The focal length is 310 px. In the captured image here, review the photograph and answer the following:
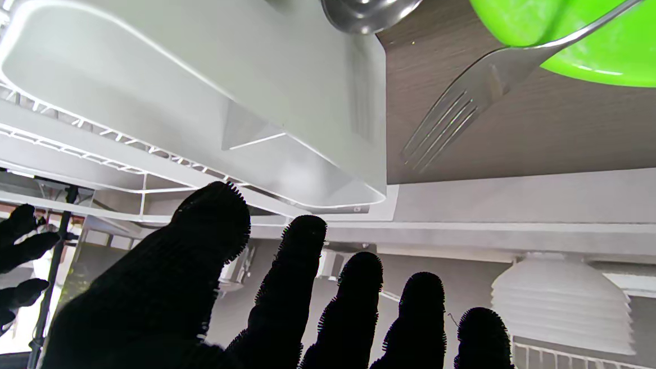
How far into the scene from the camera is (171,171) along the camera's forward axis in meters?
0.158

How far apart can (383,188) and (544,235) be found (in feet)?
0.859

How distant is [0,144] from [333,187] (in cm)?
46.9

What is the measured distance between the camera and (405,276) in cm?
37.7

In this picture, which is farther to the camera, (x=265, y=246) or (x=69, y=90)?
(x=265, y=246)

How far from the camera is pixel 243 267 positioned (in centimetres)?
54.2

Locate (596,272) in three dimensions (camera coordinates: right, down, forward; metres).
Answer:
(0.248, 0.082, 0.285)

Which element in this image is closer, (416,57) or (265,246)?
(416,57)

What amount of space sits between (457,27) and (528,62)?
2.96 inches

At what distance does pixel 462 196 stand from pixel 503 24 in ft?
1.040

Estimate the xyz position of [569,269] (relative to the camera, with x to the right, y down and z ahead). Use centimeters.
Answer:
(23.1, 8.2, 29.6)

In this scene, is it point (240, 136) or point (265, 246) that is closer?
point (240, 136)

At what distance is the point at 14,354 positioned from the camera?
2.927 meters

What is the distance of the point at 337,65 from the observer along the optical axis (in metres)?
0.128

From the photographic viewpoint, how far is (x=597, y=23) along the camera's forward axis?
103 millimetres

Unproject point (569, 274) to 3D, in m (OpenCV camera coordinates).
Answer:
(0.230, 0.087, 0.294)

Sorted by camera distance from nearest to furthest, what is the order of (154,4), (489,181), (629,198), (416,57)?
(154,4), (416,57), (629,198), (489,181)

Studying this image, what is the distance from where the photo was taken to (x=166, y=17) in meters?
0.066

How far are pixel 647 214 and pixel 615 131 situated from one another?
0.102 metres

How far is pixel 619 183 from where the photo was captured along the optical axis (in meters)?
0.307

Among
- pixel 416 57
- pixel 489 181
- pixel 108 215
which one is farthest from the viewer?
pixel 108 215

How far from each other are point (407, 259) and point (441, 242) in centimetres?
4.6

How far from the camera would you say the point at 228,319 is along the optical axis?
0.502m
